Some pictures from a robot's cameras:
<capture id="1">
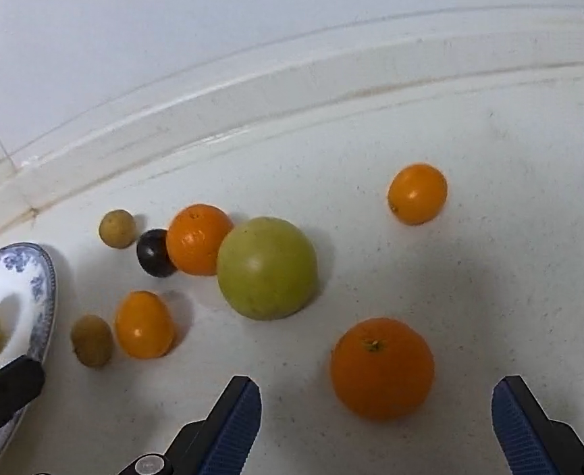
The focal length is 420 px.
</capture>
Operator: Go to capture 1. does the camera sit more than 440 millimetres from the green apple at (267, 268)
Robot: no
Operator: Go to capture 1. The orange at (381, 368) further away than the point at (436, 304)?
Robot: no
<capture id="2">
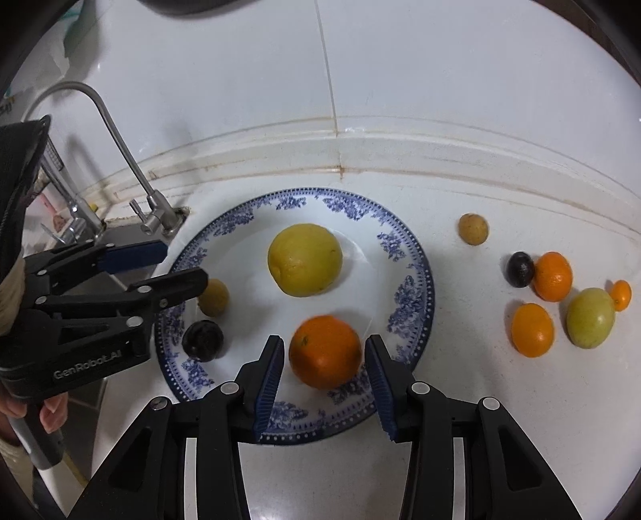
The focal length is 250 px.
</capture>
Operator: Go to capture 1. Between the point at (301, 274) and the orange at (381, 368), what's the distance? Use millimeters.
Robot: around 61 millimetres
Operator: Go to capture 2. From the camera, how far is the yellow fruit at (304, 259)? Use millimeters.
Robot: around 146 millimetres
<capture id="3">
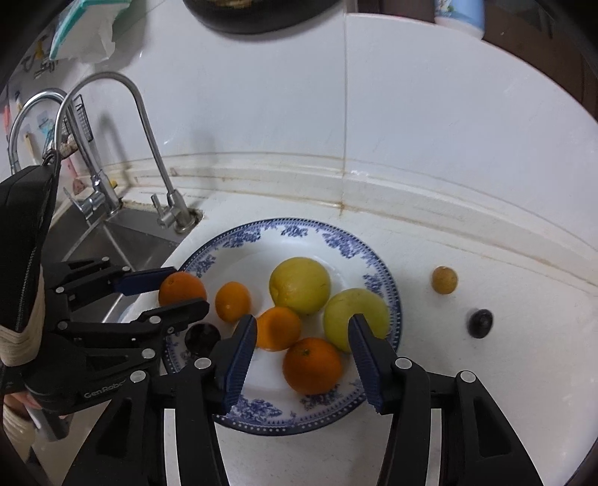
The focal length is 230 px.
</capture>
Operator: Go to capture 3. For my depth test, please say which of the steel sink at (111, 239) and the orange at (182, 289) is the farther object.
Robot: the steel sink
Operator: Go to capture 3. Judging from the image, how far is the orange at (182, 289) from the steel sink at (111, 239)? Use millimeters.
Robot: around 332 millimetres
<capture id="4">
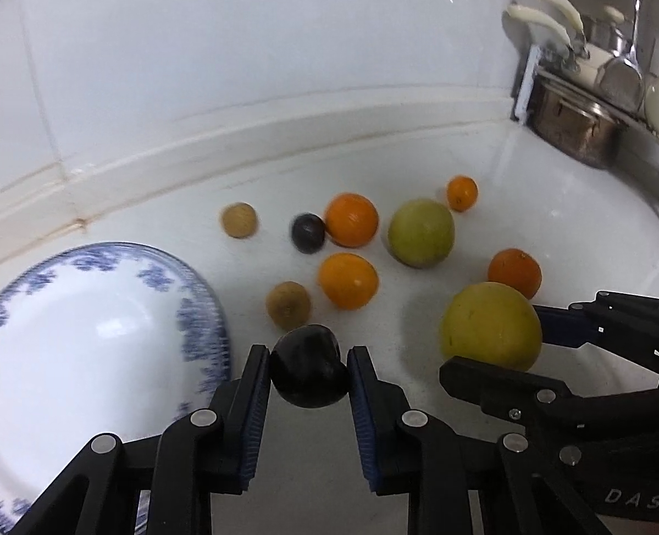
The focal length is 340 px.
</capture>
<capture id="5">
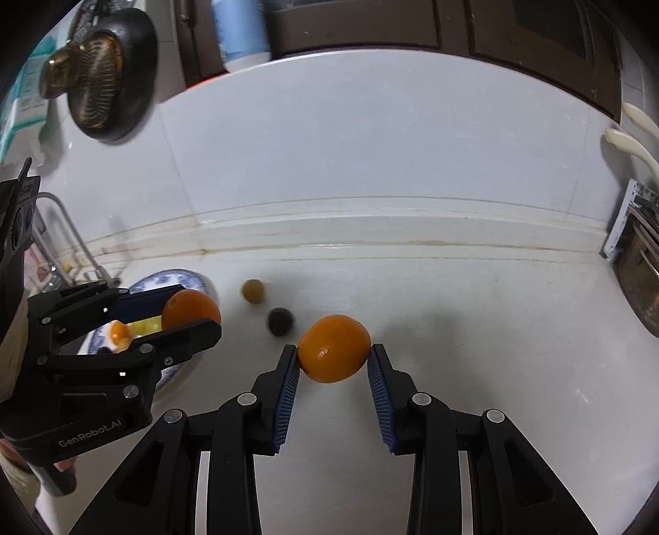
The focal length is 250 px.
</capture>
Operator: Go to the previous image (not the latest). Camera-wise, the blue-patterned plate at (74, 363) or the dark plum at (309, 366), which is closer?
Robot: the dark plum
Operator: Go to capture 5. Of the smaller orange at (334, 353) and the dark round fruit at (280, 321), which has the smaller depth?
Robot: the smaller orange
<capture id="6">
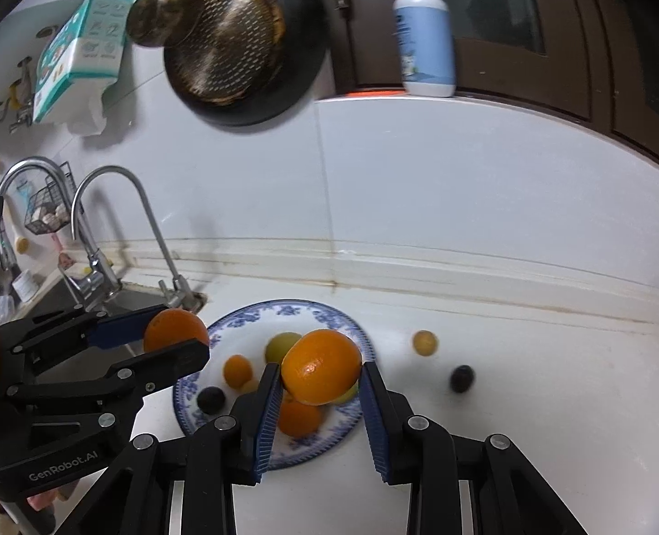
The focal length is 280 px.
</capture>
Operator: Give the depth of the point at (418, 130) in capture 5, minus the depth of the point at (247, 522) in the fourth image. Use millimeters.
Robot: 118 millimetres
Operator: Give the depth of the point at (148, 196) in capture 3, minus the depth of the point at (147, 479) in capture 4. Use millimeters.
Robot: 319 millimetres
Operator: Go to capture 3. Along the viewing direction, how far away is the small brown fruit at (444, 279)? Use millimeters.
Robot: around 186 millimetres
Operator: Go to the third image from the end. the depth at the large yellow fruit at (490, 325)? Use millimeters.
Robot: around 136 millimetres
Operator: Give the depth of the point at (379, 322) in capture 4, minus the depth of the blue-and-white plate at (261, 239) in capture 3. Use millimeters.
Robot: -48 millimetres
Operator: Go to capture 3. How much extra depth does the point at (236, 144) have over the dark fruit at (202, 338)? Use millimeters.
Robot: around 136 millimetres
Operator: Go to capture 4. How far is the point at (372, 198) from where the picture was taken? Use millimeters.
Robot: around 300 millimetres
